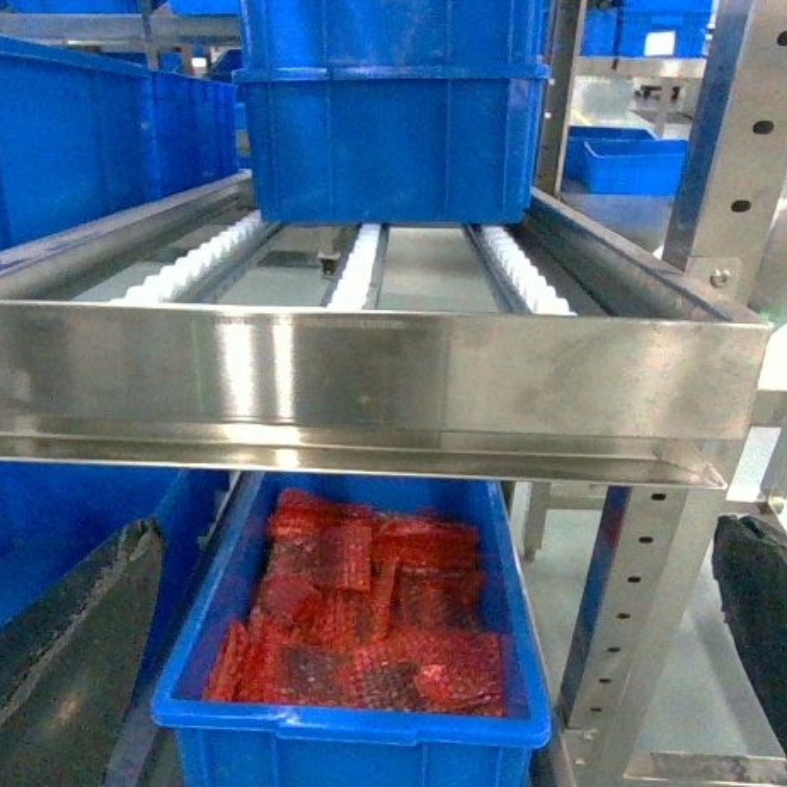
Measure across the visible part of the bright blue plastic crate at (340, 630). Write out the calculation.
Real span: about 35.2 cm
Endpoints: (183, 630), (532, 630)
Span in the image = 532 - 183 = 349 px
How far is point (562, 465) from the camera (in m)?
0.39
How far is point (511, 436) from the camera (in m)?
0.38
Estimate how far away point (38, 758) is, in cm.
7.0
